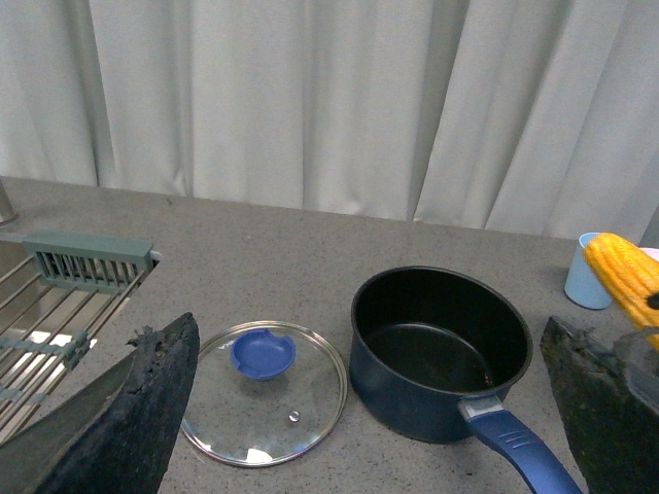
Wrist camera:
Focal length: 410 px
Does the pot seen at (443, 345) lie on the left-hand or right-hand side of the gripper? Right
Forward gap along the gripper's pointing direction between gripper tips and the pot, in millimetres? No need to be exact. 274 mm
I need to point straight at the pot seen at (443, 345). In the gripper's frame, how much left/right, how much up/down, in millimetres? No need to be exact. Right 121 mm, down 257 mm
